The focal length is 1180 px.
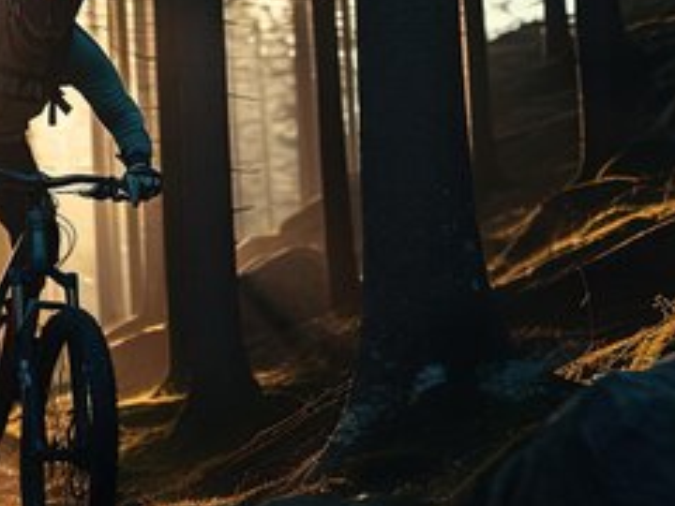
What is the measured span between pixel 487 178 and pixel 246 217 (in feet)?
177

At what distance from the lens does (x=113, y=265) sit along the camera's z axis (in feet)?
136

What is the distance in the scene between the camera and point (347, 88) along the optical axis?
4711 cm

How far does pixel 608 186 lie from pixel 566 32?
39.4 feet

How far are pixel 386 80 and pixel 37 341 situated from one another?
107 inches

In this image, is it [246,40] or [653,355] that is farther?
[246,40]

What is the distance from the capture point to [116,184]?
5696 millimetres

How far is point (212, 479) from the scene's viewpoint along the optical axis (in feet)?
29.2

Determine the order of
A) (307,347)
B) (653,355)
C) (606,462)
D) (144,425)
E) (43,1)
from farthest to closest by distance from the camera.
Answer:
(307,347), (144,425), (653,355), (43,1), (606,462)

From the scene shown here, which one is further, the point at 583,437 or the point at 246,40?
the point at 246,40

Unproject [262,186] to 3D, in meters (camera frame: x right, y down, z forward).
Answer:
(-4.88, -4.28, 76.65)

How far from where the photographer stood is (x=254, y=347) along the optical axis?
61.6ft

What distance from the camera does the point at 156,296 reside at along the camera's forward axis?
81.5 ft

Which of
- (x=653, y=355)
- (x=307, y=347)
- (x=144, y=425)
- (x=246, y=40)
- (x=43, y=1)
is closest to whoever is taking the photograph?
(x=43, y=1)

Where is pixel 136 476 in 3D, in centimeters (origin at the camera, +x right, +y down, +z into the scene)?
(-177, 198, 1022)

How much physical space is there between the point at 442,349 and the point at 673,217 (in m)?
6.07

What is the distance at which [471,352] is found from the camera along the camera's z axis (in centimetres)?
718

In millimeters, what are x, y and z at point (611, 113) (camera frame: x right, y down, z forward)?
(3881, -1999, 17939)

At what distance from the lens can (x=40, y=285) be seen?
592 cm

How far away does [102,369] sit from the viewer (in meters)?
5.13

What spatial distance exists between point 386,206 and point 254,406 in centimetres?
434

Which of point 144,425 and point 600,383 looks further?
point 144,425

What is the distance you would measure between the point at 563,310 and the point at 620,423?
8480 mm
